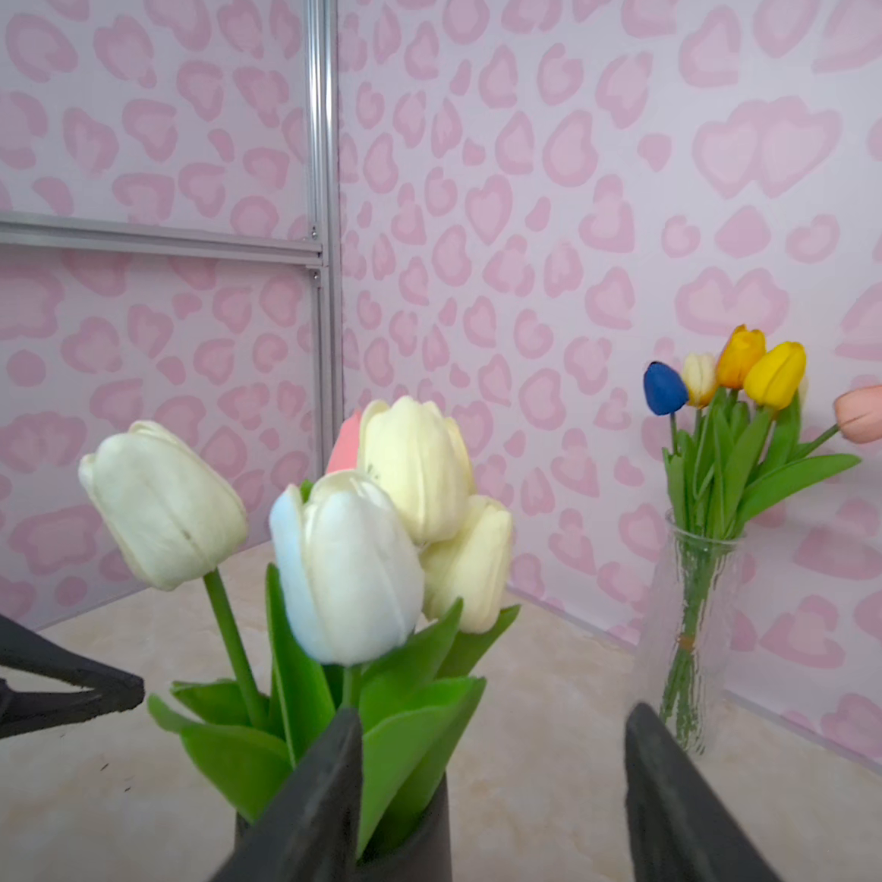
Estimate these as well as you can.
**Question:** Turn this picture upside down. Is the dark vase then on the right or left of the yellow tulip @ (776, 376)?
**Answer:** Right

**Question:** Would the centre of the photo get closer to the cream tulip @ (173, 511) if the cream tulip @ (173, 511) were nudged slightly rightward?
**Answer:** Yes

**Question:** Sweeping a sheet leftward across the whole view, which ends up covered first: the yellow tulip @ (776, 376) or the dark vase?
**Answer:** The yellow tulip

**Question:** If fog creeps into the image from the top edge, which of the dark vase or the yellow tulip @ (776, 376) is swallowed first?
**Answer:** The yellow tulip

